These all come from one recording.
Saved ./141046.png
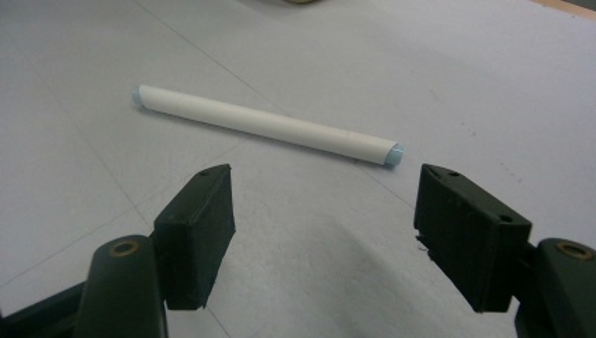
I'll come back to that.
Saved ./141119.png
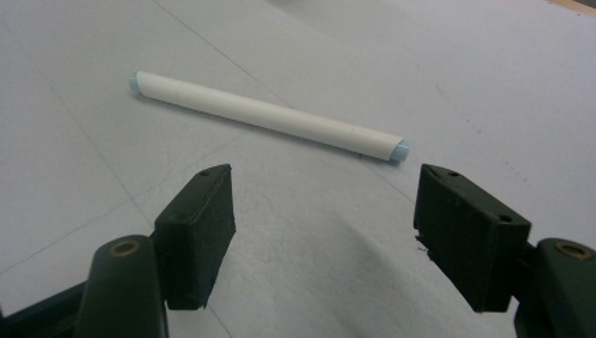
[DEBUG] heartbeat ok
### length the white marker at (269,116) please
6 inches

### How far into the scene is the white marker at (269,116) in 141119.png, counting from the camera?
6 inches

